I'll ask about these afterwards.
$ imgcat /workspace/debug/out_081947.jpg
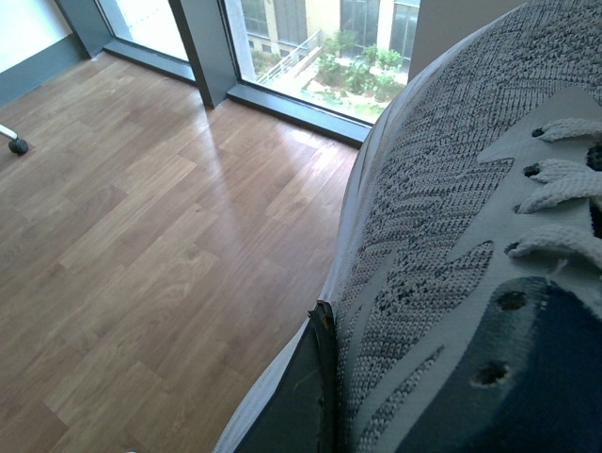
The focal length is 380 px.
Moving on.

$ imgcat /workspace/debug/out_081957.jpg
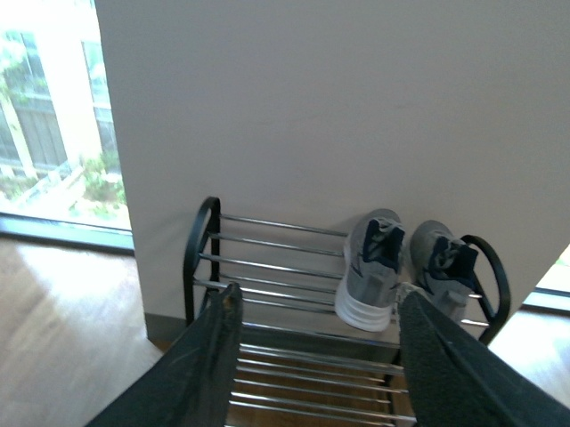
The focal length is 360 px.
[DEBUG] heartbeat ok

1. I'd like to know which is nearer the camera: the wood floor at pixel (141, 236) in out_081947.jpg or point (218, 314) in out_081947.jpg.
Point (218, 314) in out_081947.jpg is in front.
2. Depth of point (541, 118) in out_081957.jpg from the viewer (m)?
Point (541, 118) in out_081957.jpg sits about 0.574 m away.
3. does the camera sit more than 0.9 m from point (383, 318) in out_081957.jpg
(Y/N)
N
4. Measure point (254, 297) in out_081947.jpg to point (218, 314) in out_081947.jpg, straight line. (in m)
Estimated: 0.097 m.
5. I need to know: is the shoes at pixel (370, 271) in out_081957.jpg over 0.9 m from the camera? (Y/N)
N
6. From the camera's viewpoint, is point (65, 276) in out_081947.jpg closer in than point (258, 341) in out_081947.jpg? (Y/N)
N
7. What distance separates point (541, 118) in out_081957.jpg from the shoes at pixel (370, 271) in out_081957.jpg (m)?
It comes to 0.387 m.
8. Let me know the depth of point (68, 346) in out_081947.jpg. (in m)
About 0.914 m.
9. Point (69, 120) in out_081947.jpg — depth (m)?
1.526 m.
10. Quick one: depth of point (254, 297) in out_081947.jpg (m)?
Estimated at 0.962 m.
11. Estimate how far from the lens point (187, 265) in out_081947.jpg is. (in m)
Roughly 1.040 m.
